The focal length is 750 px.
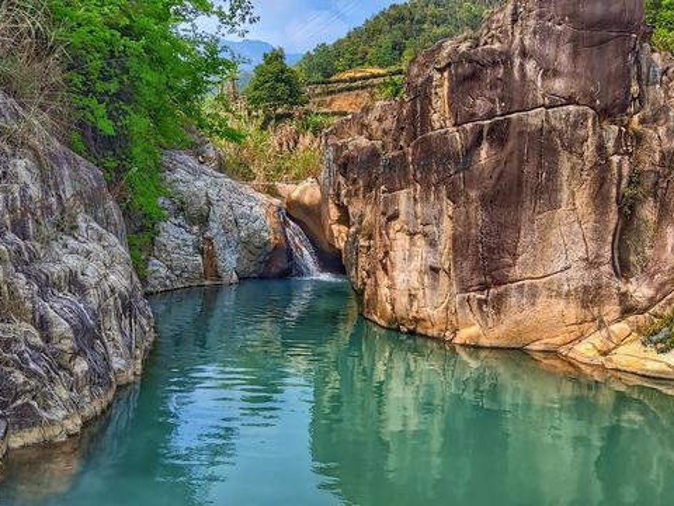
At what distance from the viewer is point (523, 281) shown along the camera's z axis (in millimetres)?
11919

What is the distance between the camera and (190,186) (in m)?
21.0

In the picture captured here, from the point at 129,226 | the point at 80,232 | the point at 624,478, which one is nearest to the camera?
the point at 624,478

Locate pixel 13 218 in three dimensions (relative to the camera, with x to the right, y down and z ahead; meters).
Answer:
(-3.20, -0.34, 7.33)

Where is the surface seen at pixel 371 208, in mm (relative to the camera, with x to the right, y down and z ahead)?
(692, -892, 15131)

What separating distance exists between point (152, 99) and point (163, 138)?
178 cm

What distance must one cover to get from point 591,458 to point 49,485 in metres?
4.98

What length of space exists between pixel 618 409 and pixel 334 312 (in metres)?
8.28

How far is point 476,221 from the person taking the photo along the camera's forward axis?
40.0 feet

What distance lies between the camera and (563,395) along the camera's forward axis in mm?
9597

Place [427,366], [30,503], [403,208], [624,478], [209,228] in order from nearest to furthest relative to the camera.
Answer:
[30,503], [624,478], [427,366], [403,208], [209,228]

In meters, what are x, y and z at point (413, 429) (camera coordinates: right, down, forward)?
(0.82, 1.90, 8.10)

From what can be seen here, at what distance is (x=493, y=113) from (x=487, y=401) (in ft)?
16.1

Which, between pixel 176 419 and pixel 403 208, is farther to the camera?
pixel 403 208

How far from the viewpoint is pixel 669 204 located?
11.4 metres

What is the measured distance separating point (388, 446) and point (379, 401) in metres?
1.81

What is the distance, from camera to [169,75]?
44.0 feet

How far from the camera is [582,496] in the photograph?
6.44 m

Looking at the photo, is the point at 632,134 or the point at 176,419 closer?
the point at 176,419

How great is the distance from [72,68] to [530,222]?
7.34m

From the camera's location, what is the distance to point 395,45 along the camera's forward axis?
4713cm

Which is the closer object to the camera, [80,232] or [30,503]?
[30,503]

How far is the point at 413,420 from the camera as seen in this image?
8414 mm
